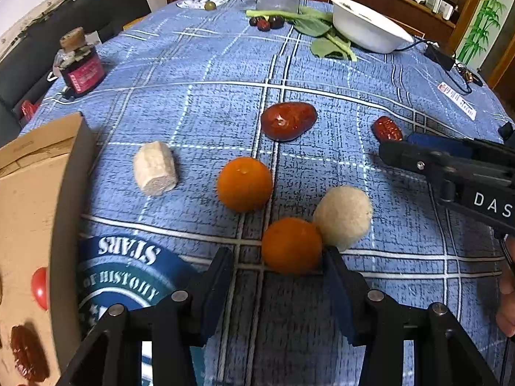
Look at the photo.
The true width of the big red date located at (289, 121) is 1.2 in.
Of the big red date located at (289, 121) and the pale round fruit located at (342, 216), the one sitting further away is the big red date.
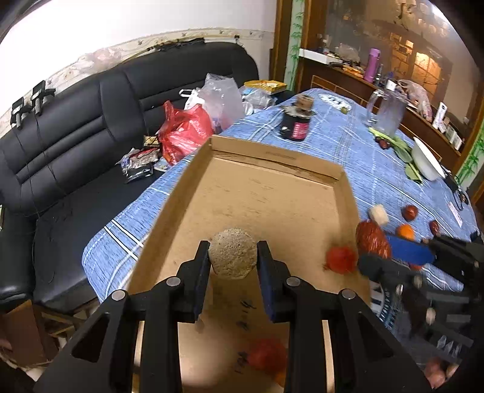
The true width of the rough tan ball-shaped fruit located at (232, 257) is 1.1 in.
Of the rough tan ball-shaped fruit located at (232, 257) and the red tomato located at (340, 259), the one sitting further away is the red tomato.
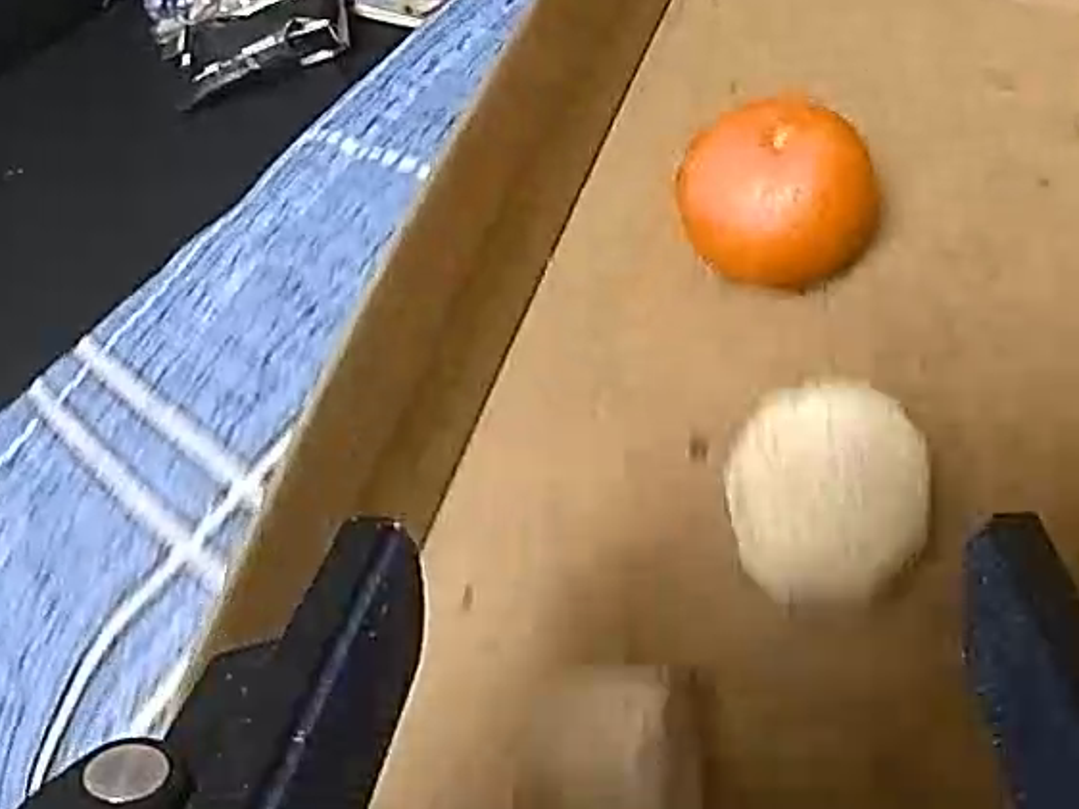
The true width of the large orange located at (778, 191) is 1.3 in.
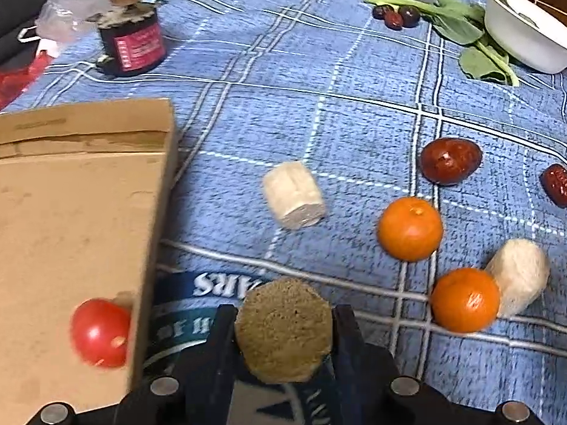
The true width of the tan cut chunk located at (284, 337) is 1.1 in.
